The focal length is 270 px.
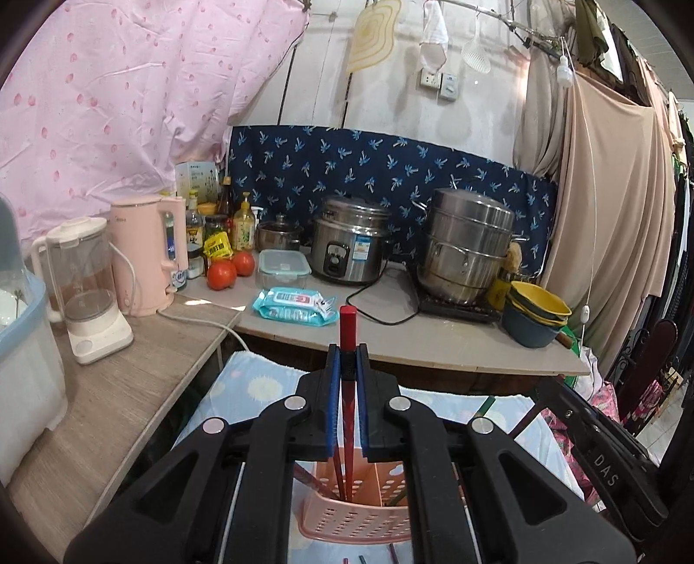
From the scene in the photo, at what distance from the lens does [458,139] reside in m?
0.99

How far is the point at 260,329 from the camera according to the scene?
0.56m

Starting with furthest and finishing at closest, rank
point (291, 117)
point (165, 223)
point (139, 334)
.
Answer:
point (291, 117) → point (165, 223) → point (139, 334)

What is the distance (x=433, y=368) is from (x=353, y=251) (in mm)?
408

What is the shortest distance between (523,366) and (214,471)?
0.76m

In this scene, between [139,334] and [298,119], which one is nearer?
[139,334]

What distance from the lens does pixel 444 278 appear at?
744mm

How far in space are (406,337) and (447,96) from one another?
1021 mm

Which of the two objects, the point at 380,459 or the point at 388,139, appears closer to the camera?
the point at 380,459

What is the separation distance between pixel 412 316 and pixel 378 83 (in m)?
0.98

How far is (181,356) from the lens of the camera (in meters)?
0.39

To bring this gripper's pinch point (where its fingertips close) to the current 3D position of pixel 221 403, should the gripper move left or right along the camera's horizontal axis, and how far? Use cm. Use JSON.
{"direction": "left", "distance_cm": 20.5}

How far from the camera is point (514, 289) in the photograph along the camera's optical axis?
0.71m

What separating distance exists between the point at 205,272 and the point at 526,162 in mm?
1374

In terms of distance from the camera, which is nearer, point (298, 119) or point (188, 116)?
point (188, 116)

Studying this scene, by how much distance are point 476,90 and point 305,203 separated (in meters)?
0.97

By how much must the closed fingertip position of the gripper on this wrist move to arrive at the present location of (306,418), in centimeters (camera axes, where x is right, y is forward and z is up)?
(-1.3, -5.5, -0.9)

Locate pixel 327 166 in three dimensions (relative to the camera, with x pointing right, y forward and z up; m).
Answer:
(-0.080, 0.985, 0.453)

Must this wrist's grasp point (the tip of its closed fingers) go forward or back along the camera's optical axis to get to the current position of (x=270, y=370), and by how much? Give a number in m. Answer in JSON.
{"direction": "forward", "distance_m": 0.340}

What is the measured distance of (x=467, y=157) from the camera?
0.91m

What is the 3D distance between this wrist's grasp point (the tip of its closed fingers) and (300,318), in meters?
0.49

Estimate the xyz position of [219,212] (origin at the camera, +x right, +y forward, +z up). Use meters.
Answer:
(-0.481, 0.897, 0.258)

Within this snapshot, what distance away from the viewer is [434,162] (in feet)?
3.06

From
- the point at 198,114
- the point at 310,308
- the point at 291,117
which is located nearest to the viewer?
the point at 310,308

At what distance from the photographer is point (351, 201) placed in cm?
80.1

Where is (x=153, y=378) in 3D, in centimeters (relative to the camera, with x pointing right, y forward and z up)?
(-31.3, 32.4, -15.6)

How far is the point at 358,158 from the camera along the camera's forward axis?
3.142ft
